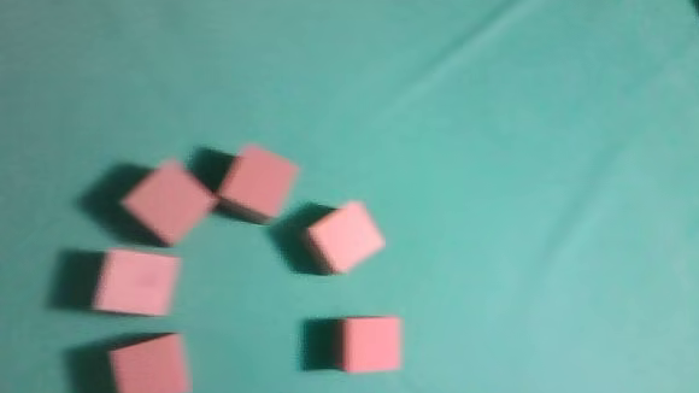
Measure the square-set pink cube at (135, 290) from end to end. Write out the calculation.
Real size ~ 3.0 cm
Edge pixels: (132, 314), (141, 252)
Apparent size = sqrt((141 - 132)**2 + (314 - 252)**2) = 63 px
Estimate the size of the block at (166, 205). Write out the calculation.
Real size ~ 3.3 cm
Edge pixels: (146, 226), (194, 177)
Apparent size = sqrt((194 - 146)**2 + (226 - 177)**2) = 69 px
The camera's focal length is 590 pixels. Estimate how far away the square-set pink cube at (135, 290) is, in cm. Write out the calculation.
Distance = focal length * real size / apparent size = 590 * 3.0 / 63 = 28.1 cm
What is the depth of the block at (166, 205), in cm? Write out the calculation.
Distance = focal length * real size / apparent size = 590 * 3.3 / 69 = 28.2 cm
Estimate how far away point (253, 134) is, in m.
0.334
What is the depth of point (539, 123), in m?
0.404
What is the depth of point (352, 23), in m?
0.356
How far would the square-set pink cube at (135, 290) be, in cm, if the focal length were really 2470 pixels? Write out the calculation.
Distance = focal length * real size / apparent size = 2470 * 3.0 / 63 = 117.6 cm
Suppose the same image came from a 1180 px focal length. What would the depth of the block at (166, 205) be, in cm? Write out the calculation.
Distance = focal length * real size / apparent size = 1180 * 3.3 / 69 = 56.4 cm
